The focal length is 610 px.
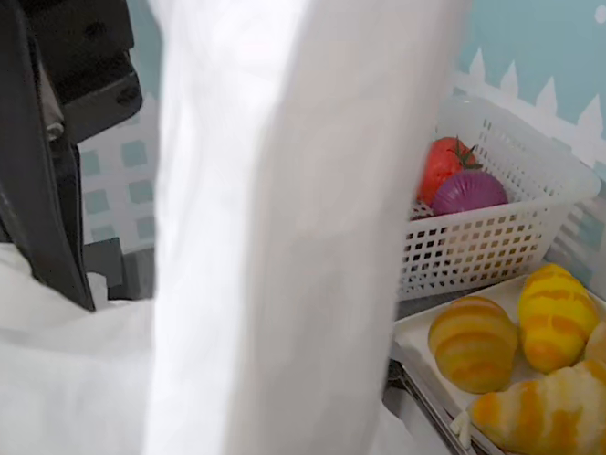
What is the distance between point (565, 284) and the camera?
1.860ft

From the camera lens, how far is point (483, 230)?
574 mm

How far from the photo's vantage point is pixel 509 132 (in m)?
0.70

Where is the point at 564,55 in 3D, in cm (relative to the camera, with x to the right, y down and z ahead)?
(24.6, -15.2, 64.0)

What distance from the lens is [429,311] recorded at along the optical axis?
58.5 cm

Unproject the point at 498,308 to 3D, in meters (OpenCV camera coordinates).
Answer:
(0.162, 0.066, 0.542)

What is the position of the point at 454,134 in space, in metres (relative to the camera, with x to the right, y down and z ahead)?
(0.178, -0.103, 0.788)

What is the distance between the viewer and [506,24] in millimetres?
710

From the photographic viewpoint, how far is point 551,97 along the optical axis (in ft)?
2.18

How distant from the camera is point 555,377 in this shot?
469mm

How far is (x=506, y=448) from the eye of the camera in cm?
45.7

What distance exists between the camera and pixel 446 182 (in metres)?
0.68
